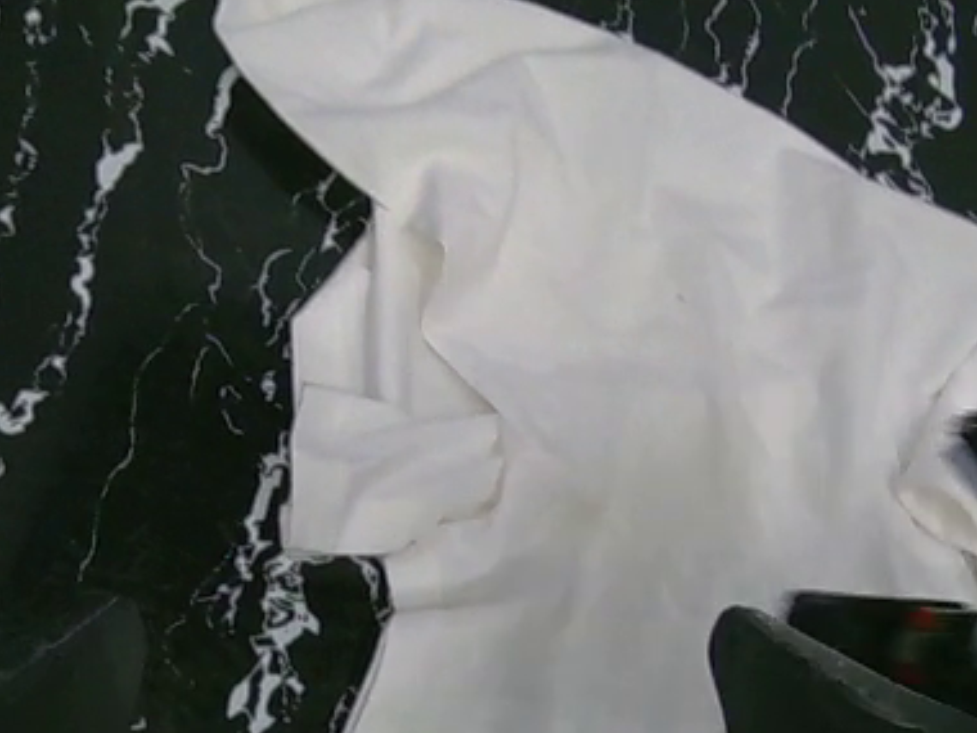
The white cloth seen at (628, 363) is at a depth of 47.9cm.
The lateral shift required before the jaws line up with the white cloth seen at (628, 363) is 9.0cm right.
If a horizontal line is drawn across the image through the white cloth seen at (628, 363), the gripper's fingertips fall below it.
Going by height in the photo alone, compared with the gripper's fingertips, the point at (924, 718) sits lower.
